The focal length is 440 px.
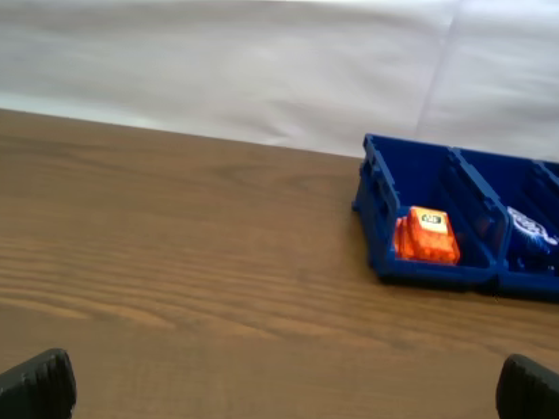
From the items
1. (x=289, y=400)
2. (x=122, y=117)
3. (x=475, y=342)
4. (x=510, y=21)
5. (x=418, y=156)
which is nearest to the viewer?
(x=289, y=400)

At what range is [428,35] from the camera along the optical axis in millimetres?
534

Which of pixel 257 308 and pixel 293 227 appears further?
pixel 293 227

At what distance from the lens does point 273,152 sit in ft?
1.974

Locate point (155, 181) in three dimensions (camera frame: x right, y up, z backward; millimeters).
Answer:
(-138, 31, -488)

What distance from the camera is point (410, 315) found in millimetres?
365

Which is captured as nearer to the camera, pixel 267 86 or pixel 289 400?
pixel 289 400

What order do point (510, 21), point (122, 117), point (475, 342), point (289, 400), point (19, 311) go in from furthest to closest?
point (122, 117) → point (510, 21) → point (475, 342) → point (19, 311) → point (289, 400)

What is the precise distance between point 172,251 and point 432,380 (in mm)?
233

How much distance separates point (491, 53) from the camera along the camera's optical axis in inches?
21.48

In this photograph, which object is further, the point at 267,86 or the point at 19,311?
the point at 267,86

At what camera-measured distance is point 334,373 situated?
301 mm

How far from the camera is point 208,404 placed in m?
0.266

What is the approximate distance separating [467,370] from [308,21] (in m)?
0.416

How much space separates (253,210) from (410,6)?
305 millimetres

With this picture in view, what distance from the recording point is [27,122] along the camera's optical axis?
56.4 cm

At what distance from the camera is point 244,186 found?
0.507 metres

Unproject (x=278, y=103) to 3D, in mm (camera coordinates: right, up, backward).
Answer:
(-1, 139, -584)

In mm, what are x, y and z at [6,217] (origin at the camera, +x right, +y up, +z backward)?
(-246, -7, -392)

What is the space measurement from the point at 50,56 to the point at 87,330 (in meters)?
0.411

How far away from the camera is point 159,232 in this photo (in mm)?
409

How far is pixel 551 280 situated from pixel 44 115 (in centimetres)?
62.0

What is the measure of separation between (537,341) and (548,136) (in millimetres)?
358
